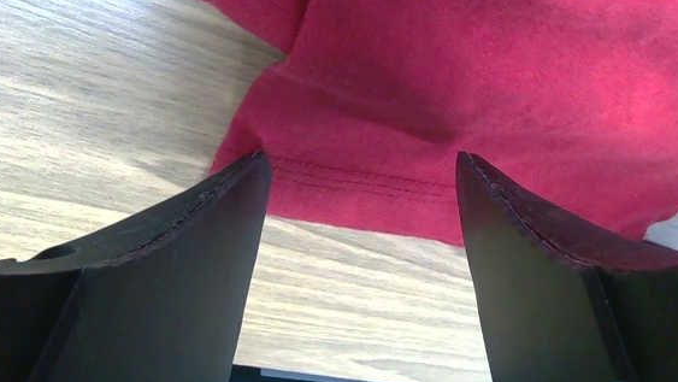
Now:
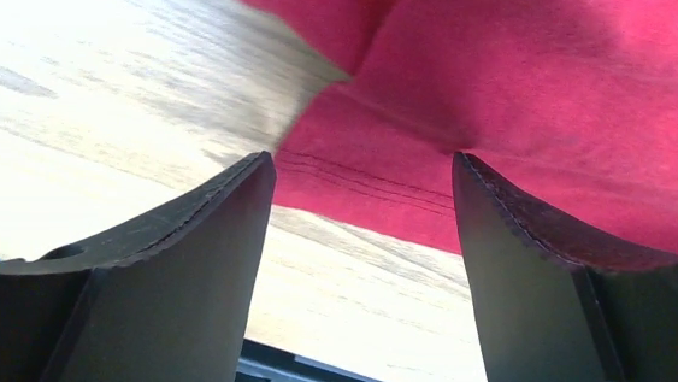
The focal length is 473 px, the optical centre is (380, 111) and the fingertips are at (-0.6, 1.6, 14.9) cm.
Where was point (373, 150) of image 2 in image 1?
[318, 137]
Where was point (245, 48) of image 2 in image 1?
[167, 42]
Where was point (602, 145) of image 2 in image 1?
[544, 100]
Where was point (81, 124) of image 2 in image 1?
out of view
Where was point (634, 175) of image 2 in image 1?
[576, 127]
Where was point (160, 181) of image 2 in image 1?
[86, 201]
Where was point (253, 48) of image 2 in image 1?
[176, 41]
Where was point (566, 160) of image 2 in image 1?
[512, 121]
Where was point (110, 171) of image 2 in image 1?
[25, 197]
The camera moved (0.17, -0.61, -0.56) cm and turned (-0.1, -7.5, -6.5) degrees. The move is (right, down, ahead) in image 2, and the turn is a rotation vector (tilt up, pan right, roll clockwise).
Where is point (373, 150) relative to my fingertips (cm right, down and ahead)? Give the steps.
Same point in image 1: (318, 137)
Lens distortion: small
Without the rotation = (318, 137) rotated by (0.1, 7.5, 6.5) degrees = (378, 132)
Disparity in y = 132 - 150 = -18 px
Pixels from centre = 132 - 111 = 21 px
Depth = (focal length · move down - pixels from centre · move ahead) / disparity = (473 · (-0.61) - 21 · (-0.56)) / (-18) = (-288.53 - (-11.76)) / (-18) = -276.77 / (-18) = 15.4 cm
Right of the camera = (x - centre x) · depth / focal length = (373 - 380) · 15.4 / 473 = -0.2 cm
Down from the camera = (y - centre y) · depth / focal length = (150 - 111) · 15.4 / 473 = 1.3 cm
Offset = (right, down, depth) - fingertips = (-0.2, 1.3, 15.4) - (-0.6, 1.6, 14.9) = (0.4, -0.3, 0.5) cm
Would the fingertips close on that exact spot? maybe
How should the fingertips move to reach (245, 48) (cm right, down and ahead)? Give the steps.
Same point in image 1: (167, 42)
Lens distortion: small
Without the rotation = (167, 42) rotated by (0.1, 7.5, 6.5) degrees = (246, 25)
Disparity in y = 25 - 48 = -23 px
Pixels from centre = 25 - 111 = -86 px
Depth = (focal length · move down - pixels from centre · move ahead) / disparity = (473 · (-0.61) - (-86) · (-0.56)) / (-23) = (-288.53 - 48.16) / (-23) = -336.69 / (-23) = 14.6 cm
Right of the camera = (x - centre x) · depth / focal length = (245 - 380) · 14.6 / 473 = -4.2 cm
Down from the camera = (y - centre y) · depth / focal length = (48 - 111) · 14.6 / 473 = -1.9 cm
Offset = (right, down, depth) - fingertips = (-4.2, -1.9, 14.6) - (-0.6, 1.6, 14.9) = (-3.6, -3.5, -0.3) cm
Would the fingertips close on that exact spot? no
